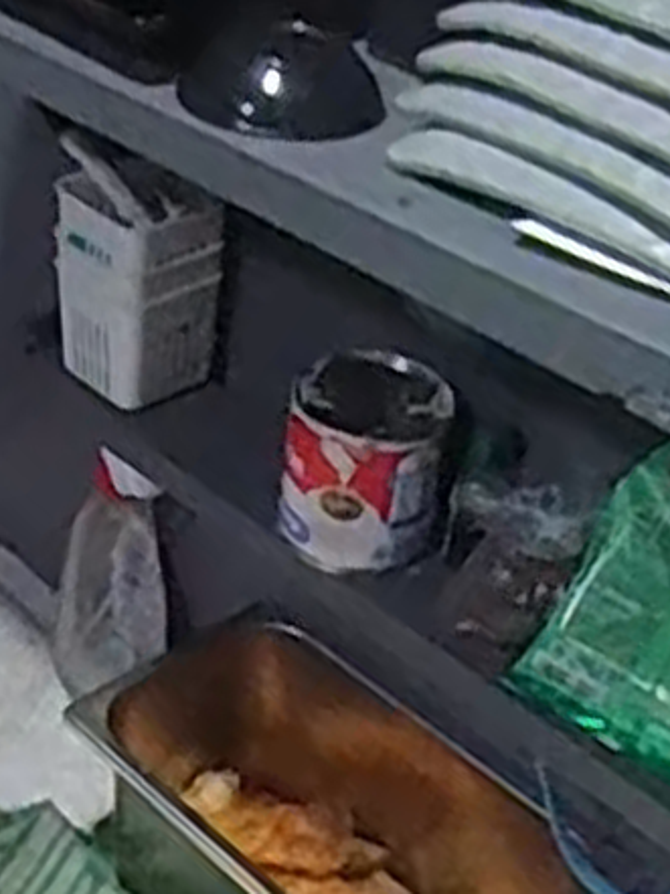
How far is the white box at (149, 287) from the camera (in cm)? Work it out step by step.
Endpoints: (131, 157), (131, 411)
True size ≈ 13.9 cm
Size in the image = 411 - 157 = 254 px
Focal length ≈ 1480 px
Distance = focal length * true size / size in the image = 1480 * 13.9 / 254 = 81.0 cm
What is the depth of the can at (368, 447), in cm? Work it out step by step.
Endpoints: (366, 348), (366, 572)
True size ≈ 10.8 cm
Size in the image = 572 - 348 = 224 px
Distance = focal length * true size / size in the image = 1480 * 10.8 / 224 = 71.4 cm
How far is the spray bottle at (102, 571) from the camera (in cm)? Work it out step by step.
Endpoints: (105, 447), (105, 683)
True size ≈ 15.3 cm
Size in the image = 683 - 447 = 236 px
Distance = focal length * true size / size in the image = 1480 * 15.3 / 236 = 95.9 cm
